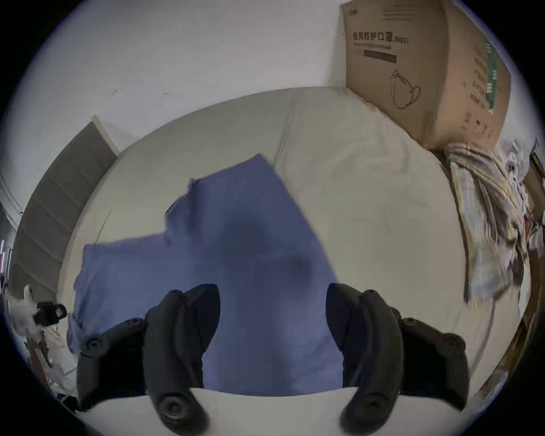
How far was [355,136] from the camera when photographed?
30.5 centimetres

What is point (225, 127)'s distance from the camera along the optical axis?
0.429 metres

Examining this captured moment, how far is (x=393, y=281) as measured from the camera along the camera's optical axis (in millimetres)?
146

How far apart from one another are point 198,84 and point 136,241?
78.7 centimetres

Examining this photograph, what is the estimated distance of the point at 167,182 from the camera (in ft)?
1.056

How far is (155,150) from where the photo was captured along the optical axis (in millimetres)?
479

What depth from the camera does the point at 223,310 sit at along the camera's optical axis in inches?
6.35

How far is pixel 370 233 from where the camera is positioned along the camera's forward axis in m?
0.184

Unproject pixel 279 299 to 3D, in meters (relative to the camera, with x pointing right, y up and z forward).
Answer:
(0.008, -0.089, 0.163)

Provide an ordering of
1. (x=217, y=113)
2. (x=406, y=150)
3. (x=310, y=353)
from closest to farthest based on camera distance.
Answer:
(x=310, y=353) < (x=406, y=150) < (x=217, y=113)

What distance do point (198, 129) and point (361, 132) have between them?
50.6cm

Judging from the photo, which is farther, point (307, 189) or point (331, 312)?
point (307, 189)

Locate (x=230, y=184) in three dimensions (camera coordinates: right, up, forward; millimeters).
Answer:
(-73, 59, 272)

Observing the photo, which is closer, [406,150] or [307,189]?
[307,189]

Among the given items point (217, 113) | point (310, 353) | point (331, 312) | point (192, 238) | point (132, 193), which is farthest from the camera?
point (217, 113)

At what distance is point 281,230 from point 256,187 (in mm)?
91

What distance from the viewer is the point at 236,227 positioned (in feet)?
0.725

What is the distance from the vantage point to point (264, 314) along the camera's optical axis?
0.164 meters

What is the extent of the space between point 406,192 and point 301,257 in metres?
0.209

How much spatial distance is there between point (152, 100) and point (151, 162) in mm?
545

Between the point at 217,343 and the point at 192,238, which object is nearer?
the point at 217,343

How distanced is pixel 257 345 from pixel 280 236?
0.133 metres

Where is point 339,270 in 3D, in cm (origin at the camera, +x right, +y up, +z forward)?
(7.6, -5.9, 16.8)
